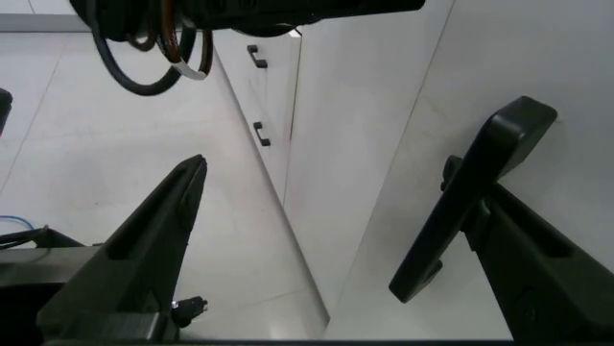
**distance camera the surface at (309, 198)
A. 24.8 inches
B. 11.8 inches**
A.

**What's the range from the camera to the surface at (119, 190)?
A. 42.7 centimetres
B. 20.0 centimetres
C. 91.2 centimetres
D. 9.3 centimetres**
C.

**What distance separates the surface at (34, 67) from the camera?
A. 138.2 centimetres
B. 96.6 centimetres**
A.

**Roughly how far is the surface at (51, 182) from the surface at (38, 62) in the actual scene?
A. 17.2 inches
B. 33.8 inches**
B.

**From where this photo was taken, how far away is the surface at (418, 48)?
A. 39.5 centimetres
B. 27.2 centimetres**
B.

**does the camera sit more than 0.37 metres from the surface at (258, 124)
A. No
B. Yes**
B.

